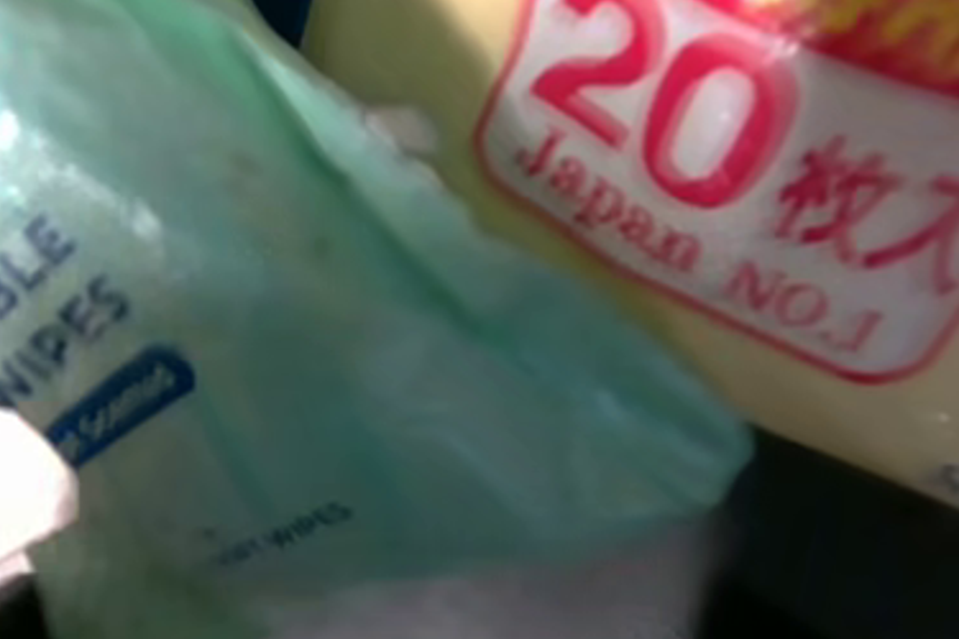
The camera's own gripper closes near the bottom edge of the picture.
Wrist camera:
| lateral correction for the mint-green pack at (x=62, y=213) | left |
